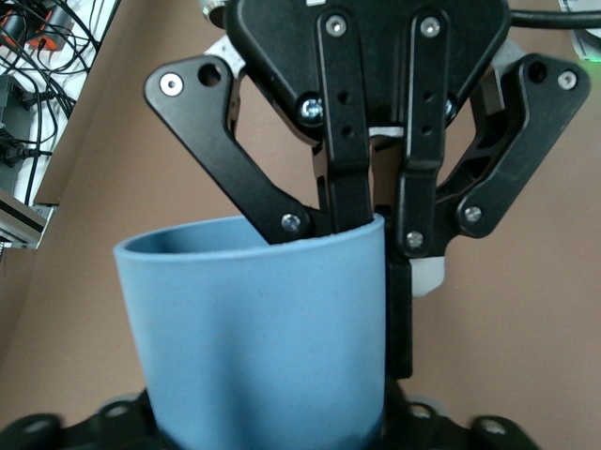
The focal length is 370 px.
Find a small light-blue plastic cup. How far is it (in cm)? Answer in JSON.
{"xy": [259, 337], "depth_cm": 8.3}
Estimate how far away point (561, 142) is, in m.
0.60
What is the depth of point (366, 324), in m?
0.10
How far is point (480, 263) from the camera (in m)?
0.51
